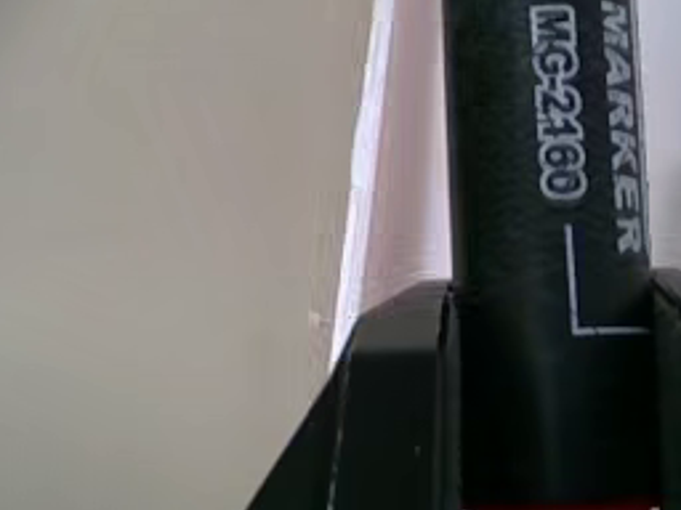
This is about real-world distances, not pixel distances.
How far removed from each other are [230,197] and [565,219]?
0.329 ft

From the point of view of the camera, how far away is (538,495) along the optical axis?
0.09 meters

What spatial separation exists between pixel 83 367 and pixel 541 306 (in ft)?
0.33

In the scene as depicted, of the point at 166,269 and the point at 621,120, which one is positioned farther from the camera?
the point at 166,269

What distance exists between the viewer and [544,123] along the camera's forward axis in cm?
9.2

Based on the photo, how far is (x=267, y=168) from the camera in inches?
7.32

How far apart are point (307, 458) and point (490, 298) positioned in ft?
0.09

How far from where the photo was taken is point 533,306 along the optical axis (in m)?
0.09

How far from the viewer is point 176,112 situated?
0.19 meters

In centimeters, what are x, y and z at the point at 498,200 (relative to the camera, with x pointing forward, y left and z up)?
(9.3, -1.4, 0.5)

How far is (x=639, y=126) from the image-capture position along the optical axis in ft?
0.31

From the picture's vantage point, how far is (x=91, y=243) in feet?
0.59

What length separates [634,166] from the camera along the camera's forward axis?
0.09 m

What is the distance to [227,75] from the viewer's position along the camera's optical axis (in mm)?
194

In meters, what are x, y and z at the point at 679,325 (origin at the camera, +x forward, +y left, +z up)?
(0.081, -0.027, -0.006)

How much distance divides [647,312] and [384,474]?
0.114 ft

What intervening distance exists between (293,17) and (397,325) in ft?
0.42

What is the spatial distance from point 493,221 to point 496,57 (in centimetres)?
1.5

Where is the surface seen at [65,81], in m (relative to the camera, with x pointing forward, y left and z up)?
(0.194, 0.049, 0.031)
